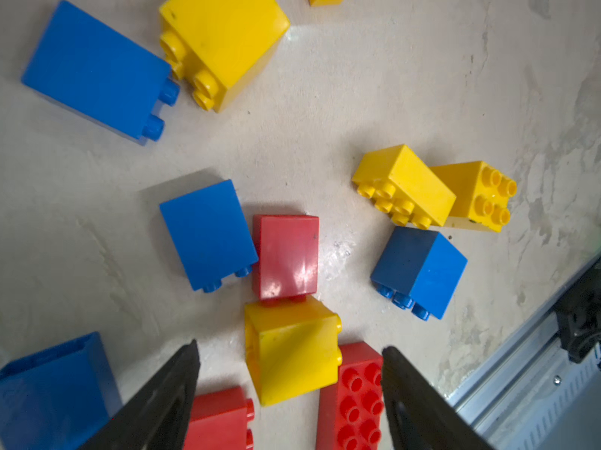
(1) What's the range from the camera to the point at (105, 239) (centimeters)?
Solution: roughly 10.8 centimeters
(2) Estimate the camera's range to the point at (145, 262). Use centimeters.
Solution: roughly 11.5 centimeters
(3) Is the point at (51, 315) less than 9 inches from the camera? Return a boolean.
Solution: true
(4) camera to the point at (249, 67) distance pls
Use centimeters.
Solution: roughly 9.6 centimeters
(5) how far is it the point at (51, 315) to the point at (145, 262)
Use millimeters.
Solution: roughly 40 millimeters
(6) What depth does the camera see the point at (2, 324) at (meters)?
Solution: roughly 0.096 meters
